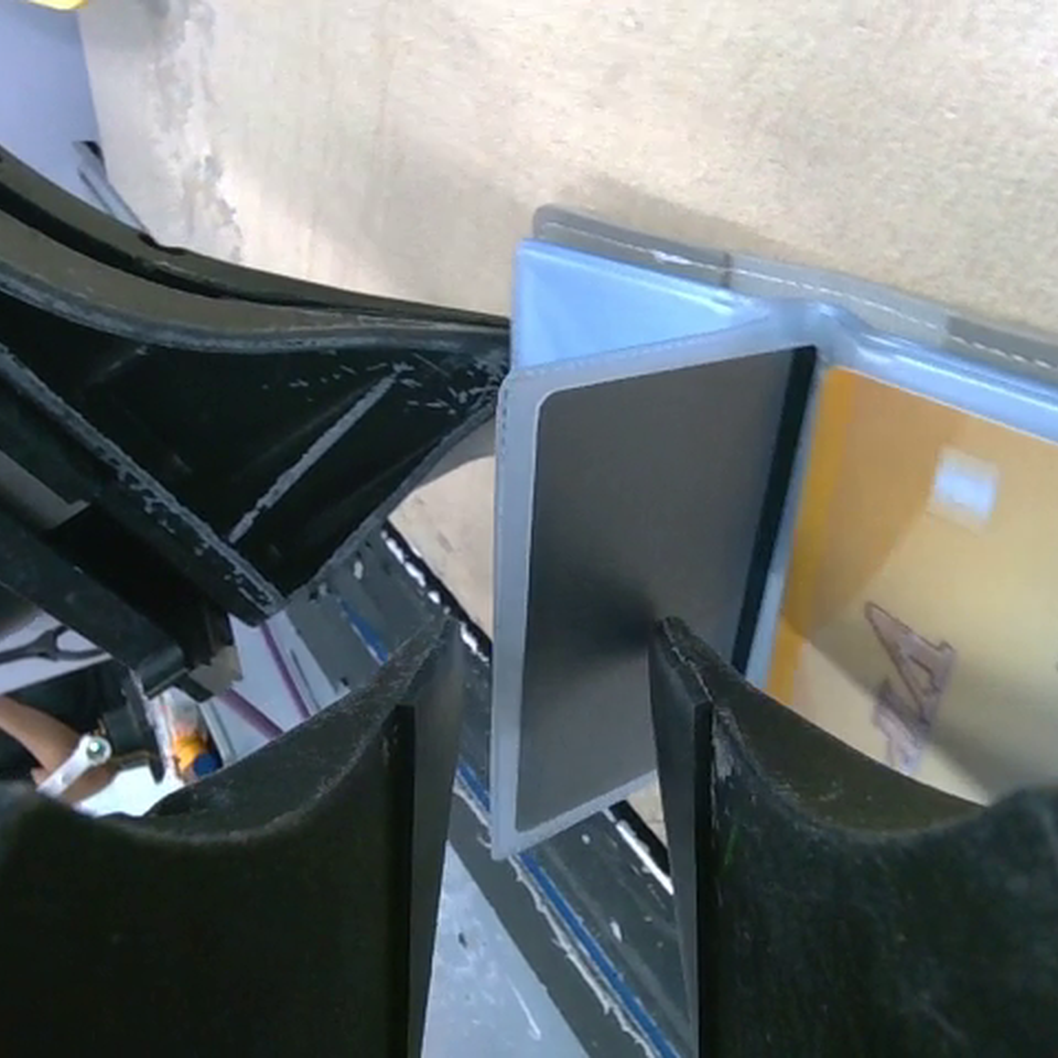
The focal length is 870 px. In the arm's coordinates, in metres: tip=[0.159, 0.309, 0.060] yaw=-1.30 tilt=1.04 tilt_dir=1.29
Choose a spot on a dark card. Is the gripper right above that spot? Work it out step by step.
Dark card: at (649, 554)
Going straight down, the gripper lands at: (748, 563)
Error right in the picture ≈ 0.012 m (as if seen from straight overhead; perspective puts the point's pixel left of the landing spot)
Error up in the picture ≈ 0.015 m
Picture right, in the arm's axes = (cos(yaw), sin(yaw)) = (cos(-1.30), sin(-1.30)) = (0.267, -0.964)
Picture up, in the arm's axes = (-sin(yaw), cos(yaw)) = (0.964, 0.267)
Move = error right × picture right + error up × picture up = 0.012 × (0.267, -0.964) + 0.015 × (0.964, 0.267) = (0.018, -0.008) m
Target = tip + move = (0.159, 0.309) + (0.018, -0.008) = (0.177, 0.301) m
Length of the move = √(0.018² + (-0.008)²) = 0.01970 m
Lined up (within 0.02 m)? 0.01970 < 0.02, so yes
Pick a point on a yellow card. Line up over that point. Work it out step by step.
Yellow card: at (964, 598)
Going straight down, the gripper lands at: (748, 563)
Error right in the picture ≈ 0.050 m
Error up in the picture ≈ 0.016 m (as if seen from straight overhead; perspective puts the point's pixel below the landing spot)
Picture right, in the arm's axes = (cos(yaw), sin(yaw)) = (cos(-1.30), sin(-1.30)) = (0.267, -0.964)
Picture up, in the arm's axes = (-sin(yaw), cos(yaw)) = (0.964, 0.267)
Move = error right × picture right + error up × picture up = 0.050 × (0.267, -0.964) + 0.016 × (0.964, 0.267) = (0.029, -0.044) m
Target = tip + move = (0.159, 0.309) + (0.029, -0.044) = (0.188, 0.265) m
Length of the move = √(0.029² + (-0.044)²) = 0.053 m
Already lined up (within 0.02 m)? 0.053 ≥ 0.02, so no
